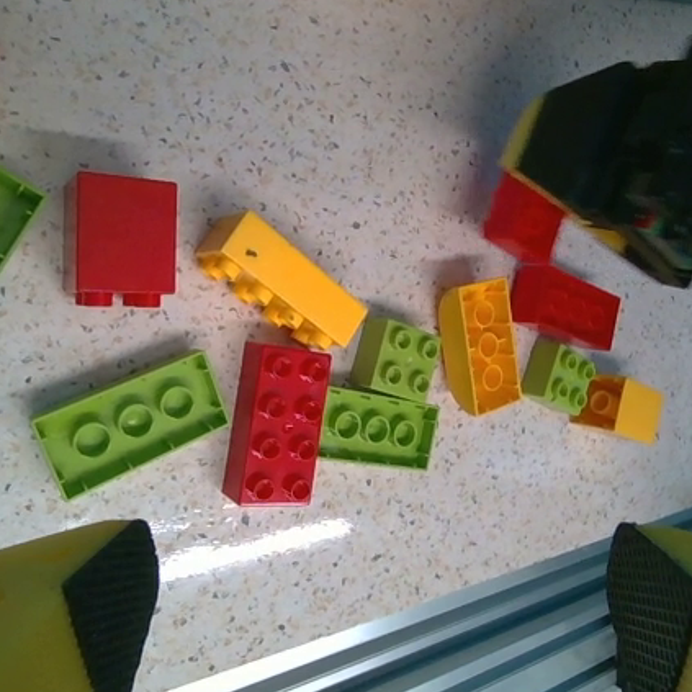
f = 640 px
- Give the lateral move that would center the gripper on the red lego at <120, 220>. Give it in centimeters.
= left: 8.6
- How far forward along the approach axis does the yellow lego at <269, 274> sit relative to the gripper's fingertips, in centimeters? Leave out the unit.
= 15.0
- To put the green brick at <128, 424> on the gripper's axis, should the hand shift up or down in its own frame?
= down
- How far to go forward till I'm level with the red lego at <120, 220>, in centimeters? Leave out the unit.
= 13.0
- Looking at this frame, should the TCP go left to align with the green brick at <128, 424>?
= yes
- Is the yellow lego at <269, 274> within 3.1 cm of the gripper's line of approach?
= no
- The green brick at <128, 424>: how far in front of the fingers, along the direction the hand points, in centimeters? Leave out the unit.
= 12.1
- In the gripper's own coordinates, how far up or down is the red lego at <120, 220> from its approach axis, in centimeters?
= up: 0.8
